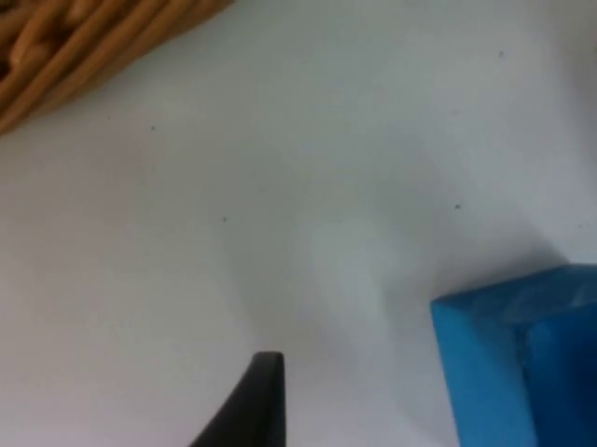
The spot at x=562, y=59 has a depth from the camera of 17.8 cm.
The spot at x=158, y=382 has a depth from the camera of 16.0 cm.
The spot at x=415, y=306 has a depth from the camera of 17.1 cm.
The spot at x=502, y=354 has a depth from the camera of 12.9 cm.
The spot at x=514, y=267 has a depth from the camera of 17.5 cm.
The spot at x=269, y=16 has a depth from the camera of 16.5 cm.
